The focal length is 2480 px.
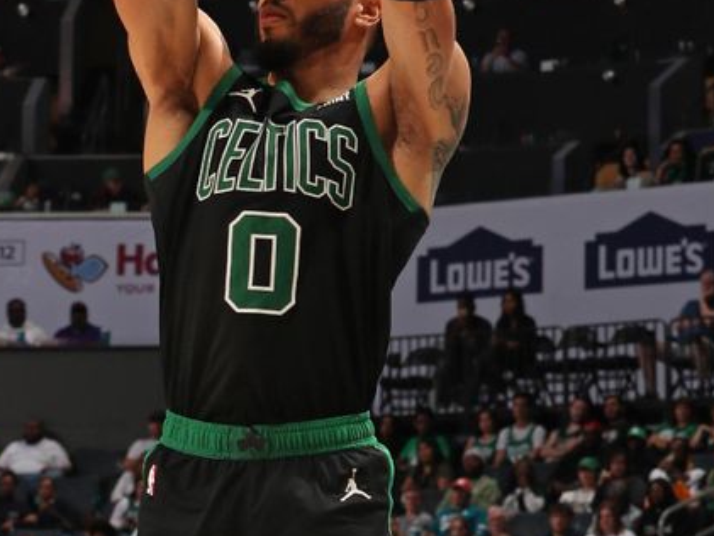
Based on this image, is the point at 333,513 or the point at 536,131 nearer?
the point at 333,513

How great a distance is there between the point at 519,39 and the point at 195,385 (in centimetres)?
2678

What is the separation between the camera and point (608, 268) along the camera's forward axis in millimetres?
26514

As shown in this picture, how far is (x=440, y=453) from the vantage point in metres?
22.9

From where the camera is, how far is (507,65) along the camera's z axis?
1203 inches

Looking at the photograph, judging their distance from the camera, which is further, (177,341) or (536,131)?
(536,131)

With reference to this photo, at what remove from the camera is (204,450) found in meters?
5.48

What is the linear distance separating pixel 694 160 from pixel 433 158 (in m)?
21.4

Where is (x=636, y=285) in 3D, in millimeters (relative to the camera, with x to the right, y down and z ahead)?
(2959, 187, 26338)

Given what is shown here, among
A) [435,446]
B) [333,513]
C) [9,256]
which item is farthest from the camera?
[9,256]

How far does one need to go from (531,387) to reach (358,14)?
19429 mm

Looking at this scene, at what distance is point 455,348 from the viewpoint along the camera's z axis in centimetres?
2509

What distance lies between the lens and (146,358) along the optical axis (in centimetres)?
2737

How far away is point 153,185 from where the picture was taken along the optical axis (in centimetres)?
565

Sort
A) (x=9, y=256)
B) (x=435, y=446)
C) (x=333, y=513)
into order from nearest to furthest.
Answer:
1. (x=333, y=513)
2. (x=435, y=446)
3. (x=9, y=256)

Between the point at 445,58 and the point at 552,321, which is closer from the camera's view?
the point at 445,58

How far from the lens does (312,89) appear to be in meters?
5.83

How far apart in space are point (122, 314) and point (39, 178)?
9.25ft

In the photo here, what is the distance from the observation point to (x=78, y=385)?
27205mm

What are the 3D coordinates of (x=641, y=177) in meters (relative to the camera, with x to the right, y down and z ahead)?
(3.06, -0.98, 26.71)

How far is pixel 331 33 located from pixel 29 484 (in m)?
19.1

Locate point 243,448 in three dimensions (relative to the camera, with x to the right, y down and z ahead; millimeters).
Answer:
(-249, 395, 5439)

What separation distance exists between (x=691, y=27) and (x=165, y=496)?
2608 centimetres
